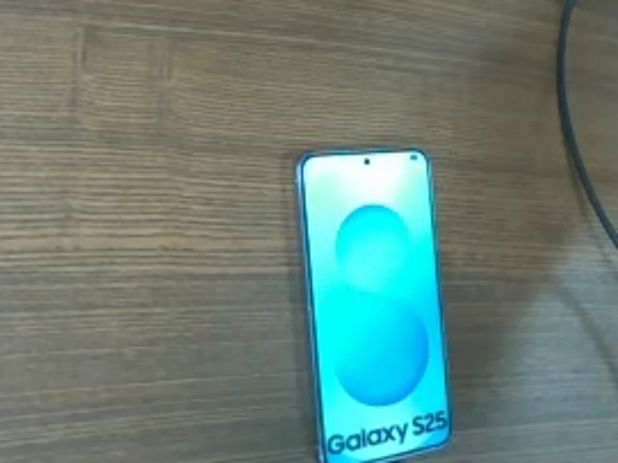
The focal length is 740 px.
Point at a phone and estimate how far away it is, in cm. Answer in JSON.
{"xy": [368, 204], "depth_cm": 35.5}
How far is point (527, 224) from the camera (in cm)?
40.6
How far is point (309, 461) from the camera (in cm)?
33.8
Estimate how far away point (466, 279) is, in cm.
38.5
